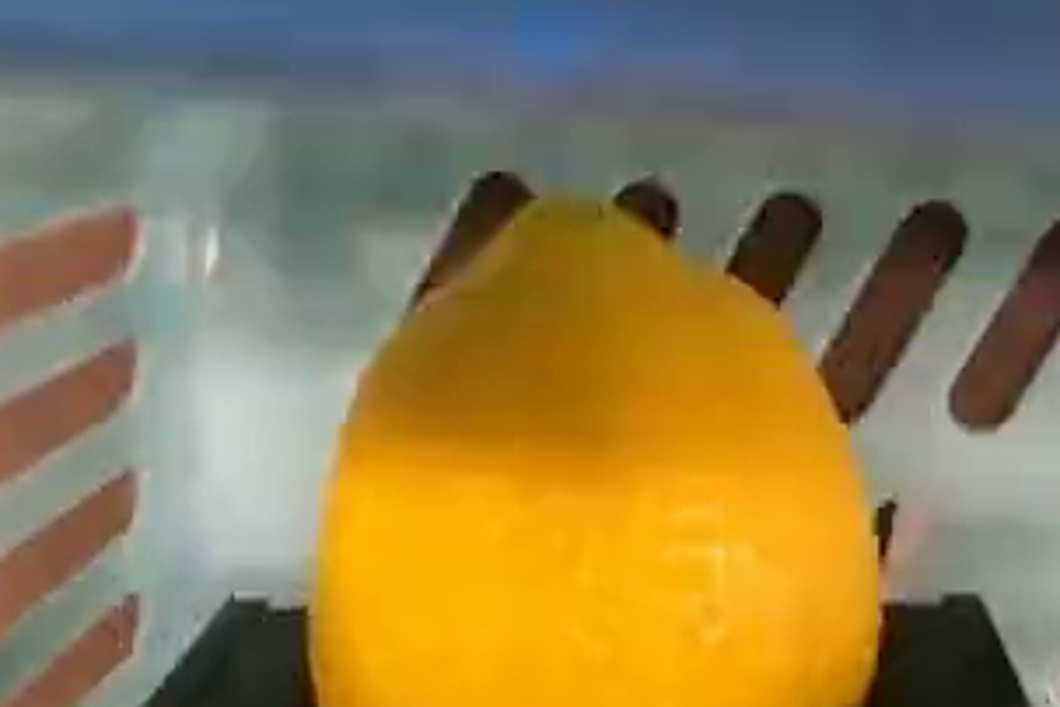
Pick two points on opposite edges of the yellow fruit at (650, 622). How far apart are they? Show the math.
Physical size ≈ 5.0 cm
Endpoints: (322, 541), (869, 677)
Apparent size = √((869 − 322)² + (677 − 541)²) = 564 px
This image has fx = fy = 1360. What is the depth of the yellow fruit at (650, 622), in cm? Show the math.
Distance from the camera = focal length × physical size / apparent size = 1360 × 5.0 / 564 = 12.1 cm
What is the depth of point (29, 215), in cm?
16.3
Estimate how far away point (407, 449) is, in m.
0.119
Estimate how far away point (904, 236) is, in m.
0.206
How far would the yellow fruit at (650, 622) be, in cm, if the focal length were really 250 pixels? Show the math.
Distance from the camera = focal length × physical size / apparent size = 250 × 5.0 / 564 = 2.2 cm
